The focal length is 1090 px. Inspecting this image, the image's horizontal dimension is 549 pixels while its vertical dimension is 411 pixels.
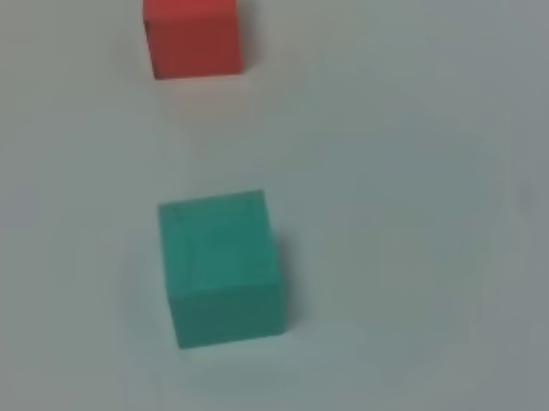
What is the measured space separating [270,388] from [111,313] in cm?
6.8

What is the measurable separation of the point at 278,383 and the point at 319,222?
74 mm

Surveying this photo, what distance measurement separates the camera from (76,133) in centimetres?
46.5

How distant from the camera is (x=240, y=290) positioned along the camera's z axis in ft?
1.230

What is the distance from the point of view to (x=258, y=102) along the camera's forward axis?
18.73 inches

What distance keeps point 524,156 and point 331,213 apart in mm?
87

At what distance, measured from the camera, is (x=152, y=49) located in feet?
1.533

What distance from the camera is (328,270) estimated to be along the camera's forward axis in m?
0.421

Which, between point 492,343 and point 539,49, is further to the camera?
point 539,49

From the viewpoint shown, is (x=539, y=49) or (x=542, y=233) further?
(x=539, y=49)

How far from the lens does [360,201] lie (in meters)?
0.442

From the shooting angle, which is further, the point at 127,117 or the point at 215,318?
the point at 127,117

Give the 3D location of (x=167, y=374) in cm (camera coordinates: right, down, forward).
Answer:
(-3.9, 6.1, 39.3)

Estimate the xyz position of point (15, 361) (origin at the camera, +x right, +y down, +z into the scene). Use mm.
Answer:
(-94, 57, 396)

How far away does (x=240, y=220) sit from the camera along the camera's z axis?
39.0cm

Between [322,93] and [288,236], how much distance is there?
80 millimetres

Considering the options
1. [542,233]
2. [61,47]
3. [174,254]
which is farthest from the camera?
[61,47]

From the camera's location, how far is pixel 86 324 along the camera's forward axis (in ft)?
1.332

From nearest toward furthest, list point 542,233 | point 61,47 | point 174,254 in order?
1. point 174,254
2. point 542,233
3. point 61,47

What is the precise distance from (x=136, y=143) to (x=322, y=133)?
0.260 feet

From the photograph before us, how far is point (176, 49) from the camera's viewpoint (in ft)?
1.537

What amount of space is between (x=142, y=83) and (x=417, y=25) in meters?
0.131

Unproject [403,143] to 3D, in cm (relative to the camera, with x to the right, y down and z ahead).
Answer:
(5.5, -2.6, 46.1)
